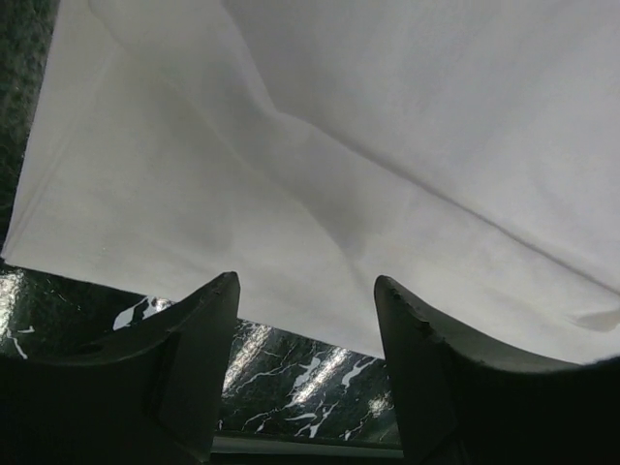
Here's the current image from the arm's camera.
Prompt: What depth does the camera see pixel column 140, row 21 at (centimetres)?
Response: That's 11.0 centimetres.

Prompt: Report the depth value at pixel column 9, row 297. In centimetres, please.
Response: The camera is 15.5 centimetres from pixel column 9, row 297.

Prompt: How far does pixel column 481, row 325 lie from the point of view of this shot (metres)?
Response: It's roughly 0.241 metres from the lens.

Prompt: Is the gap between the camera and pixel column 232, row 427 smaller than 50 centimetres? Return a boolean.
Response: True

